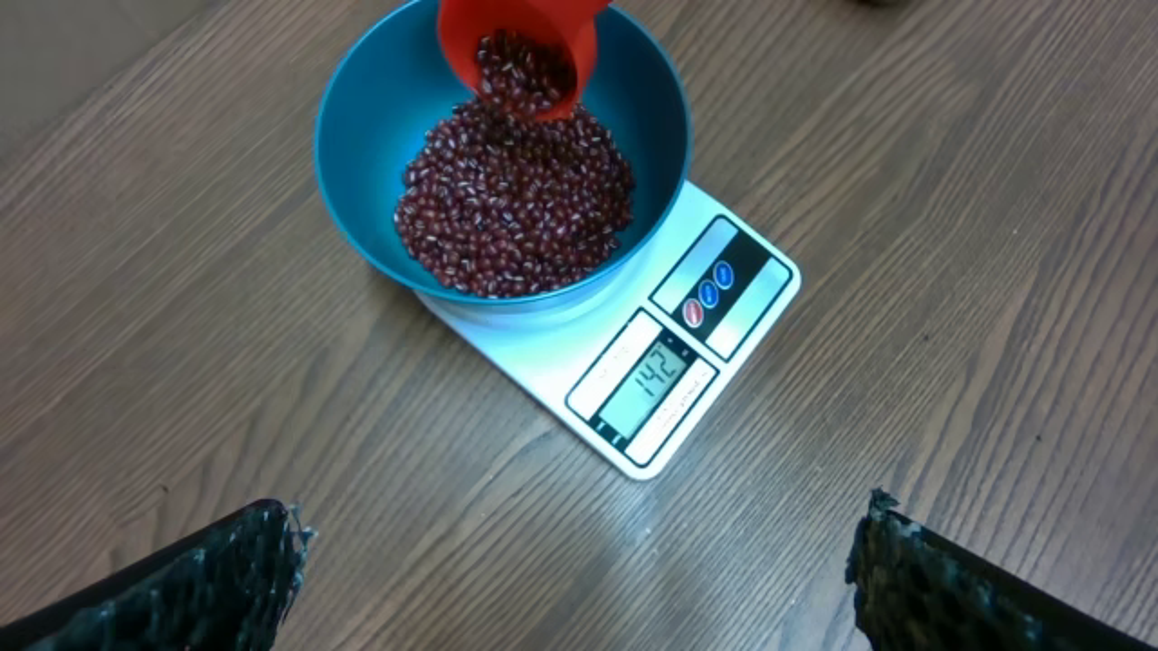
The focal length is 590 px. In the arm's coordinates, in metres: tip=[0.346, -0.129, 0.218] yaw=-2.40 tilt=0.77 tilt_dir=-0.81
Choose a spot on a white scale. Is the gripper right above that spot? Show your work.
White scale: pixel (625, 351)
Going straight down, the gripper lands at: (587, 523)
Error right in the image ≈ 0.019 m
Error up in the image ≈ 0.087 m
Image right, in the arm's axes = (cos(yaw), sin(yaw)) = (cos(-2.40), sin(-2.40)) = (-0.737, -0.675)
Image up, in the arm's axes = (-sin(yaw), cos(yaw)) = (0.675, -0.737)
Move = error right × image right + error up × image up = 0.019 × (-0.737, -0.675) + 0.087 × (0.675, -0.737) = (0.045, -0.077) m
Target = tip + move = (0.346, -0.129) + (0.045, -0.077) = (0.391, -0.206) m
Distance to move = √(0.045² + (-0.077)²) = 0.089 m
Lined up (within 0.02 m)? 0.089 ≥ 0.02, so no
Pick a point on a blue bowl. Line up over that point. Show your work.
Blue bowl: pixel (395, 91)
Going straight down, the gripper lands at: (587, 523)
Error right in the image ≈ -0.098 m
Error up in the image ≈ 0.209 m
Image right, in the arm's axes = (cos(yaw), sin(yaw)) = (cos(-2.40), sin(-2.40)) = (-0.737, -0.675)
Image up, in the arm's axes = (-sin(yaw), cos(yaw)) = (0.675, -0.737)
Move = error right × image right + error up × image up = -0.098 × (-0.737, -0.675) + 0.209 × (0.675, -0.737) = (0.213, -0.088) m
Target = tip + move = (0.346, -0.129) + (0.213, -0.088) = (0.559, -0.217) m
Distance to move = √(0.213² + (-0.088)²) = 0.230 m
Lined up before the move (within 0.02 m)? 0.230 ≥ 0.02, so no
